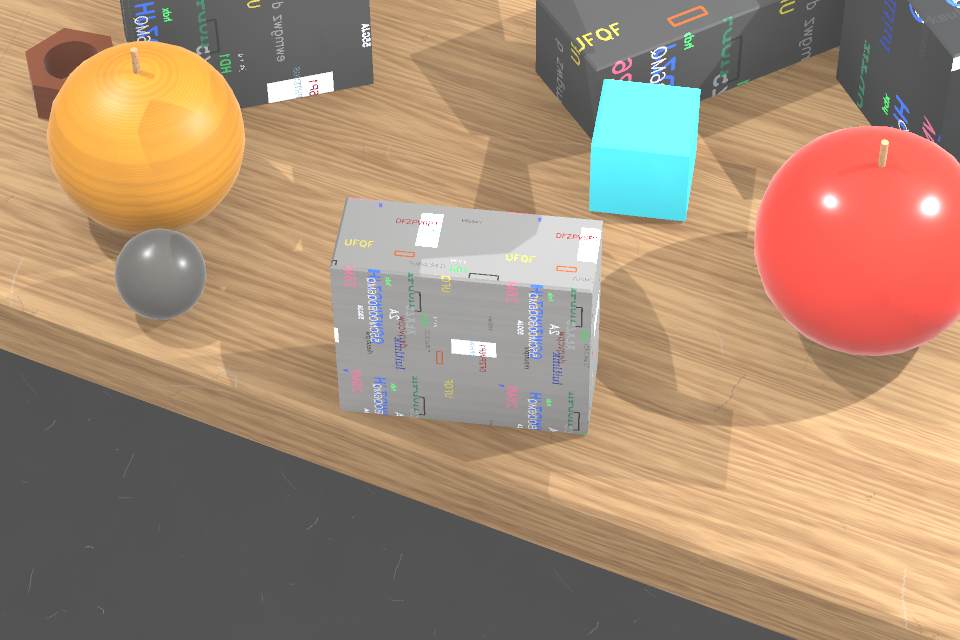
### How far into the scene is the ball near (160, 274), counting from the camera?
(a) 91.2 cm
(b) 150.3 cm
(c) 247.7 cm
(a)

### depth from camera for the cube near (644, 149)
(a) 176.6 cm
(b) 94.0 cm
(c) 50.0 cm
(d) 26.6 cm
(b)

### Estimate the real-world distance between the box near (467, 314) and the cube near (644, 149).
(a) 20.7 cm
(b) 11.5 cm
(c) 37.2 cm
(b)

### Tell me how far it is between the spot at pixel (411, 355) and the ball near (160, 274).
(a) 4.4 cm
(b) 9.5 cm
(b)

